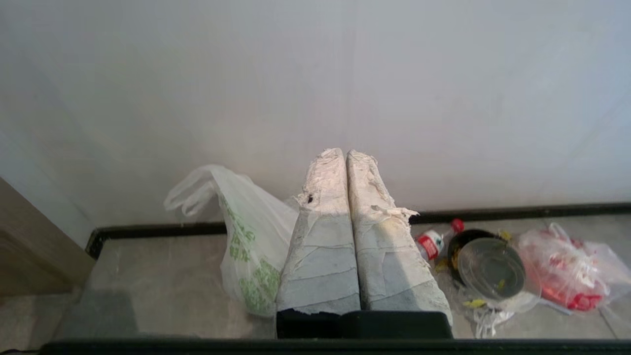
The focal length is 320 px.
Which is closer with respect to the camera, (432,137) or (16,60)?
(16,60)

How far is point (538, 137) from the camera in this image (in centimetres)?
67.2

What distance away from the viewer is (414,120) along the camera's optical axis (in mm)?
619

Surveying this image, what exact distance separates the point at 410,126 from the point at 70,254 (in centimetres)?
80.9

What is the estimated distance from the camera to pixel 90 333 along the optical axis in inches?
27.68

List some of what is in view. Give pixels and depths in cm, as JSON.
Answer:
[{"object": "floor tiles", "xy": [109, 316], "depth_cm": 72.0}]

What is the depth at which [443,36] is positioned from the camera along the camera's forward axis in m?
0.497

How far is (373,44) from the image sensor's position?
1.641 feet

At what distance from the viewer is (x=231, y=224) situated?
602 millimetres

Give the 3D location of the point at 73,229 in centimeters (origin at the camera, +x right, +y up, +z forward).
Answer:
(-59.0, -12.4, 75.8)

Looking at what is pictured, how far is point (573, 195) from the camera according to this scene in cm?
84.6

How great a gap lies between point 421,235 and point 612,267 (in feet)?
1.543

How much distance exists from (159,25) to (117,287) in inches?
24.85

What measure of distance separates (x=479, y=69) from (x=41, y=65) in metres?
0.715

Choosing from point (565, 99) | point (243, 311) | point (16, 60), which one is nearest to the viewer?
point (16, 60)

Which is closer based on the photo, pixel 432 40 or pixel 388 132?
pixel 432 40

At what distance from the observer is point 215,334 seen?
695mm

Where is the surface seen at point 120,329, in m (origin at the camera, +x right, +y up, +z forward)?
(-0.441, -0.336, 0.700)
